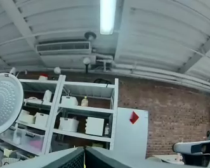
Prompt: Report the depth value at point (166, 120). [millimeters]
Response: 2098 mm

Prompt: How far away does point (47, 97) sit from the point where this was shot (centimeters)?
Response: 152.3 cm

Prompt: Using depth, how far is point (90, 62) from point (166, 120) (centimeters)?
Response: 221.2 cm

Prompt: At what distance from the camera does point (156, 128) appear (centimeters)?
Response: 198.5 cm

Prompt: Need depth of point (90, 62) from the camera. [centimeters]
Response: 212.9 cm

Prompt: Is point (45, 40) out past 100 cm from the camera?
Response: Yep

